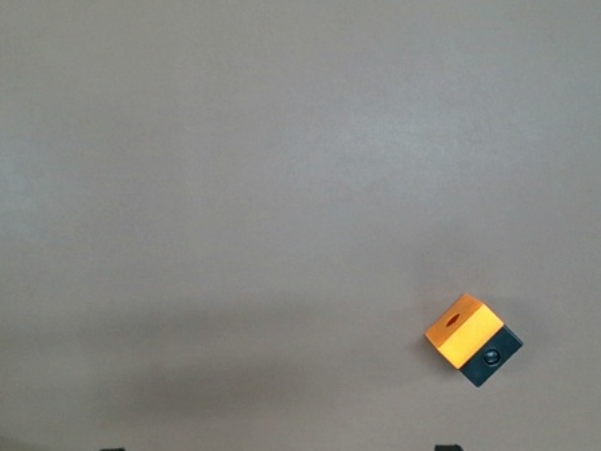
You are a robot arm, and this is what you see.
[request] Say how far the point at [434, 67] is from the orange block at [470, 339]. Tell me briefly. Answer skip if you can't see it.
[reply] About 31.7 centimetres, straight-line.
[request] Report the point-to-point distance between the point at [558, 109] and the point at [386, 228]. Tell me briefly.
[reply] Roughly 24.7 centimetres.
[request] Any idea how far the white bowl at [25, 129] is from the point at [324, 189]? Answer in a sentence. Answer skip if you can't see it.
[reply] skip
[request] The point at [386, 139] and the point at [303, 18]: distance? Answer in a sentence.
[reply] That's roughly 17.0 centimetres.
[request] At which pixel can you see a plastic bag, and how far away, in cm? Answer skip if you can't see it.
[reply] skip
